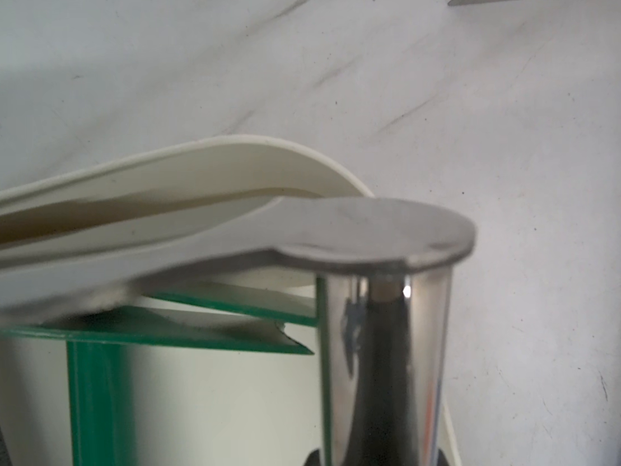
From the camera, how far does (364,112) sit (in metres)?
0.195

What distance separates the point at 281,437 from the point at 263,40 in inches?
7.35

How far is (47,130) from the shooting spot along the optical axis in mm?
210

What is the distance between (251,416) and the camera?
0.193 m

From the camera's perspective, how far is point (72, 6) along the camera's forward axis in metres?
0.211

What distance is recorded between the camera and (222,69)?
0.667 feet

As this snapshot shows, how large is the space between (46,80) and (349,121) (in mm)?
145

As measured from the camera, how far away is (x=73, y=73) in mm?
210

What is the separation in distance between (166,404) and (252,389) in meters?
0.041

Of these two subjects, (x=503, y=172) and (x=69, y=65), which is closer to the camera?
(x=503, y=172)

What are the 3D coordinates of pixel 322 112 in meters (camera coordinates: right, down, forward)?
(0.008, -0.056, 0.197)

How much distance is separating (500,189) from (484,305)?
0.191 feet

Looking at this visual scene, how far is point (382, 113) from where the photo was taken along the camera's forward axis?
0.637 feet

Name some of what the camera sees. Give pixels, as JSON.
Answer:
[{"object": "small hoe", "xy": [380, 233]}]

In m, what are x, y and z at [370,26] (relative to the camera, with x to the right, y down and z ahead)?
(0.033, -0.098, 0.196)

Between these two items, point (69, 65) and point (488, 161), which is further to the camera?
point (69, 65)

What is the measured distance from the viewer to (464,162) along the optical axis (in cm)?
18.9
